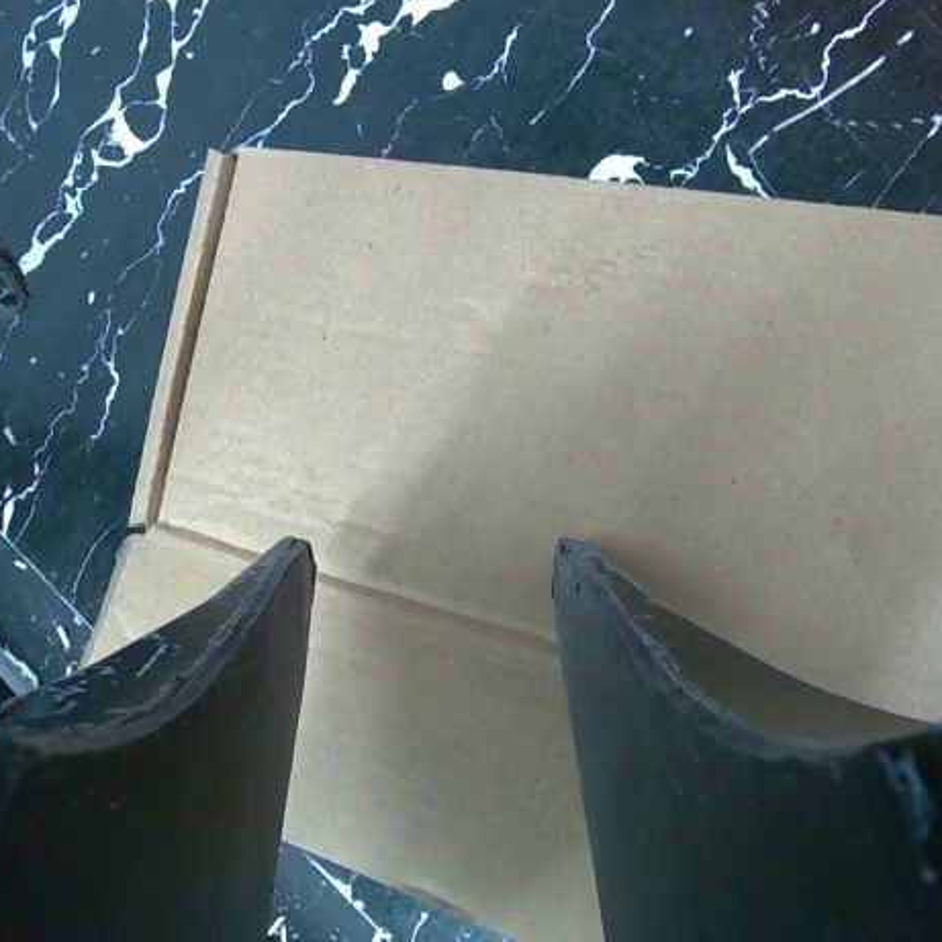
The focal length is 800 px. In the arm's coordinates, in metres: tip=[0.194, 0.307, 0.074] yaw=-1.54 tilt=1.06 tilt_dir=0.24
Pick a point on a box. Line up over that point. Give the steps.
Box: at (808, 411)
Where the gripper would land: (451, 565)
Gap right in the picture ~ 0.066 m
Gap up in the picture ~ 0.025 m
Picture right, in the arm's axes = (cos(yaw), sin(yaw)) = (cos(-1.54), sin(-1.54)) = (0.031, -1.000)
Picture up, in the arm's axes = (-sin(yaw), cos(yaw)) = (1.000, 0.031)
Move = gap right * picture right + gap up * picture up = 0.066 * (0.031, -1.000) + 0.025 * (1.000, 0.031) = (0.027, -0.065) m
New position = tip + move = (0.194, 0.307) + (0.027, -0.065) = (0.221, 0.242) m
Distance to move = sqrt(0.027**2 + (-0.065)**2) = 0.070 m
Already lined up (within 0.02 m)? 0.070 >= 0.02, so no
